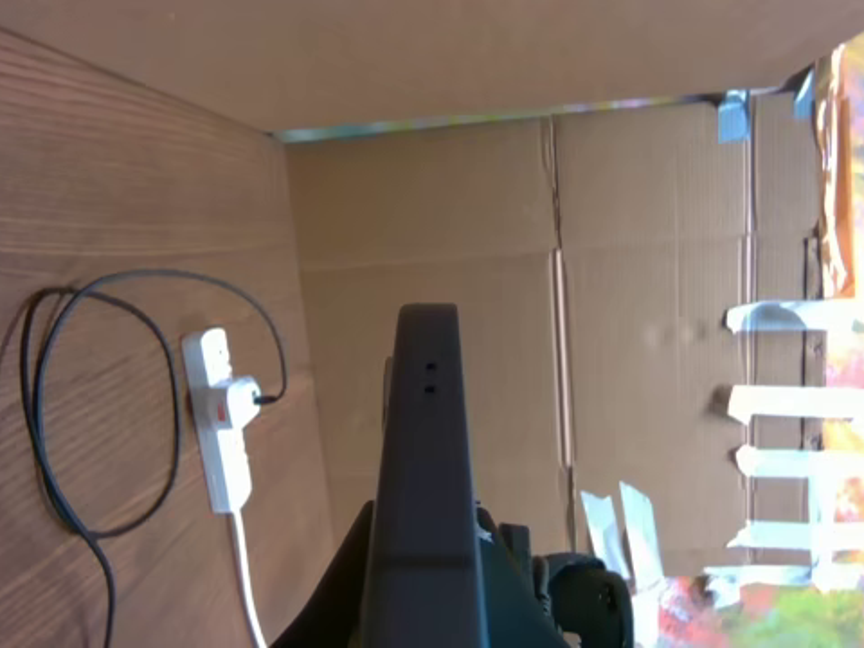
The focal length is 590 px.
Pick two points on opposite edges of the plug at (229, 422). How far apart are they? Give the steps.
Actual size ≈ 20.7 cm
Opposite edges: (212, 328), (245, 501)
Size in pixels = sqrt((245 - 212)^2 + (501 - 328)^2) = 176 px
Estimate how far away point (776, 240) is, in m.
0.935
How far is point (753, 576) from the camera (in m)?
1.032
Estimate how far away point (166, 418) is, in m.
0.582
